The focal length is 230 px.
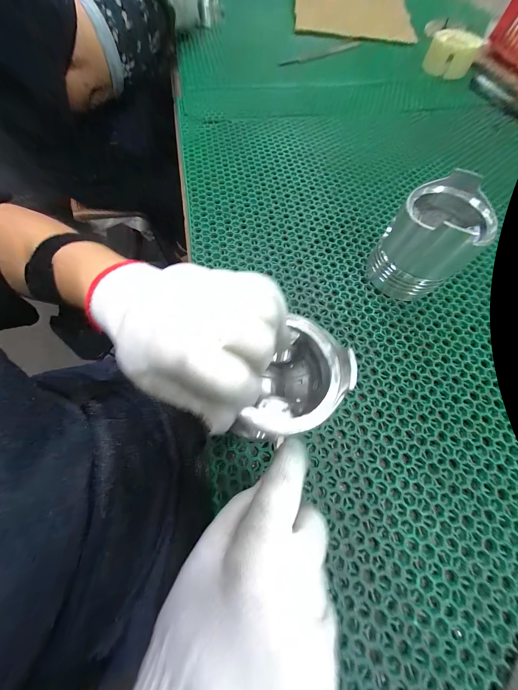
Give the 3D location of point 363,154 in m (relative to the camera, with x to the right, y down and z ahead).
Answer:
(0.177, -0.325, 0.384)

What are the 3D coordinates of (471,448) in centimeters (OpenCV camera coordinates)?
(19.9, 9.7, 21.1)

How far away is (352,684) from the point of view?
15.3cm

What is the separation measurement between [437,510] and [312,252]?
0.29 meters

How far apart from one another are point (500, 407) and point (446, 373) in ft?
0.18

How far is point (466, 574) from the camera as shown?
17.5cm

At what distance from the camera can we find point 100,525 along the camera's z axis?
0.22m

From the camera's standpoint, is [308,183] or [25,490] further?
[308,183]

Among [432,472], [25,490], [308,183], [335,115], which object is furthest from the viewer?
[335,115]

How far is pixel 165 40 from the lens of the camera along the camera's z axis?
43.3cm

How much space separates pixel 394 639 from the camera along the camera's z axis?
0.528ft

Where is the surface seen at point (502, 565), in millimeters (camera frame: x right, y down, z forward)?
(192, 174, 178)

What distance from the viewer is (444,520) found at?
18.8 cm

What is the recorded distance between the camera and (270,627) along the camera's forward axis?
9.9cm

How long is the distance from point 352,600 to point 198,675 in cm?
13.8

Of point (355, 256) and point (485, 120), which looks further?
point (485, 120)

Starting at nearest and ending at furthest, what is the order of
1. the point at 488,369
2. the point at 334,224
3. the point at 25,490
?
1. the point at 25,490
2. the point at 488,369
3. the point at 334,224

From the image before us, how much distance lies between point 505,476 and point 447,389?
0.08 m

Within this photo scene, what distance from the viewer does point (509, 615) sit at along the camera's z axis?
16.7cm

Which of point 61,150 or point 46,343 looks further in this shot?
point 61,150

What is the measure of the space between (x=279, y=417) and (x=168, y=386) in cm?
6.9

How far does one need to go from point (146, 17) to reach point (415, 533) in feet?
2.78

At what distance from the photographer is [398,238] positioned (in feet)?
0.78
